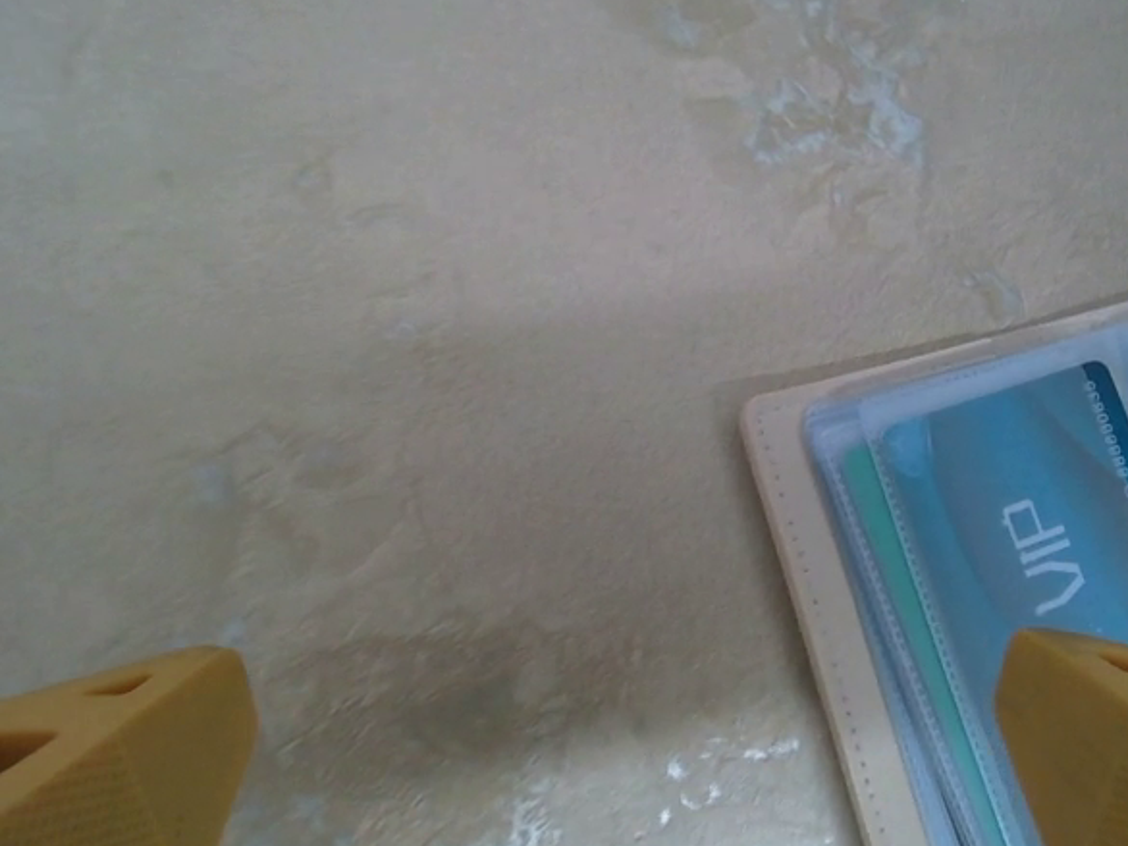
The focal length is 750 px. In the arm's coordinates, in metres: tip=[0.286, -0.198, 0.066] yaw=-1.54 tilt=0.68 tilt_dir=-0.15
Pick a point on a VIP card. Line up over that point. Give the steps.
VIP card: at (1042, 517)
Spot straight below the gripper: (578, 633)
Error right in the picture ≈ 0.088 m
Error up in the picture ≈ 0.021 m
Picture right, in the arm's axes = (cos(yaw), sin(yaw)) = (cos(-1.54), sin(-1.54)) = (0.031, -1.000)
Picture up, in the arm's axes = (-sin(yaw), cos(yaw)) = (1.000, 0.031)
Move = error right × picture right + error up × picture up = 0.088 × (0.031, -1.000) + 0.021 × (1.000, 0.031) = (0.024, -0.087) m
New position = tip + move = (0.286, -0.198) + (0.024, -0.087) = (0.310, -0.285) m
Distance to move = √(0.024² + (-0.087)²) = 0.090 m
Lined up before the move (within 0.02 m)? 0.090 ≥ 0.02, so no
